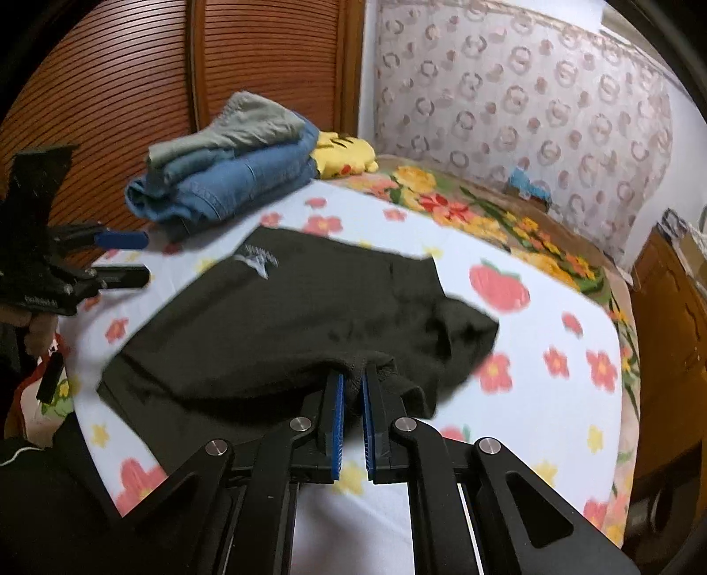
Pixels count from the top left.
Operator: I'd like to know the distance between the surface at (292, 116) and the surface at (434, 359).
Robot: 37 cm.
Operator: Is the distance from the camera to the surface at (168, 298) greater than the distance to the surface at (344, 134)? Return a boolean.
Robot: False
Operator: Tell me the distance between the camera and the surface at (292, 116).
Robot: 33 cm.
Operator: the surface at (434, 359) or the surface at (214, 139) nearer to camera
Robot: The surface at (434, 359).
Operator: distance from camera to the surface at (556, 203)?
Robot: 142 cm.
